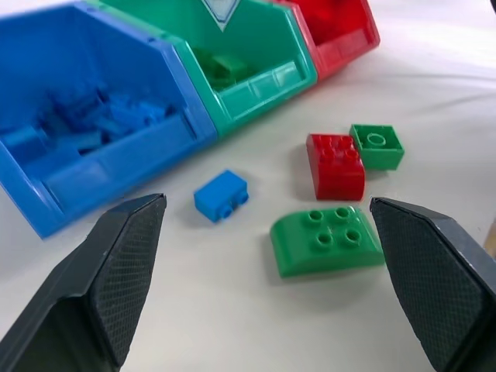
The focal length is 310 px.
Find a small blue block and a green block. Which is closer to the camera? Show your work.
Small blue block: at (215, 201), depth ~ 19.0 cm
Green block: at (322, 240), depth ~ 16.4 cm
Compare the depths: 16.4 < 19.0
Closer to the camera: green block
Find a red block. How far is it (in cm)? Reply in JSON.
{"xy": [336, 166], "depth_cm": 20.8}
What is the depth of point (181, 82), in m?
0.198
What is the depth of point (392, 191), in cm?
21.1
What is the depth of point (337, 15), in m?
0.355
